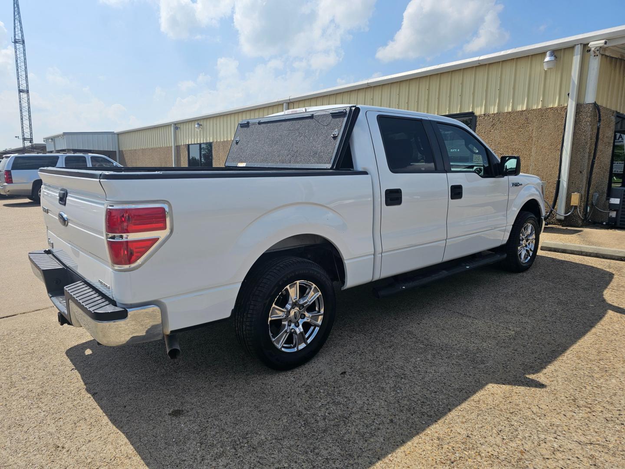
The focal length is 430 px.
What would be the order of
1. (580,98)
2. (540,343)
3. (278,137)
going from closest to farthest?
(540,343) → (278,137) → (580,98)

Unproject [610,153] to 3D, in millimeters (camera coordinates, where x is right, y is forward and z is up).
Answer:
(6536, 9430, 1788)

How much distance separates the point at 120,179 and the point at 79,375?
5.64 ft

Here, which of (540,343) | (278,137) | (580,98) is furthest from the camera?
(580,98)

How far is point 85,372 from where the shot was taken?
10.5 ft

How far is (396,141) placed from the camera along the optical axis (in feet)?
12.8

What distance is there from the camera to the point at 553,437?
242cm

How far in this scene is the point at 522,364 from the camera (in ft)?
10.7

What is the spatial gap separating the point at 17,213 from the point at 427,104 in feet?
39.5

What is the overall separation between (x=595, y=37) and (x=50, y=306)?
9.93m

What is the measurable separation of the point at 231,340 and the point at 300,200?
1474 mm

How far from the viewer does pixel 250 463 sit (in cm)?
224

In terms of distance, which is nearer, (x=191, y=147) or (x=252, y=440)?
(x=252, y=440)

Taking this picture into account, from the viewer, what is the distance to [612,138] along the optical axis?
9461 millimetres

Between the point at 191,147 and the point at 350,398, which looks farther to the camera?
the point at 191,147

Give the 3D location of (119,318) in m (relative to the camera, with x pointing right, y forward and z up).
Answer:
(-1.06, 2.36, -0.46)

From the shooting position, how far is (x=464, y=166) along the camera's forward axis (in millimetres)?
4609

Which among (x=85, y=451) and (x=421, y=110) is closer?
(x=85, y=451)

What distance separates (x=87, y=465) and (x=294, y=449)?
3.56ft

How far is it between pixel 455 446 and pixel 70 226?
2811 millimetres

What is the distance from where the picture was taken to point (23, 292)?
500 cm

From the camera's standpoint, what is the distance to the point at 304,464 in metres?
2.24

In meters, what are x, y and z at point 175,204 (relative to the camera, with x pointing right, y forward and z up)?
(-0.77, 2.43, 0.17)
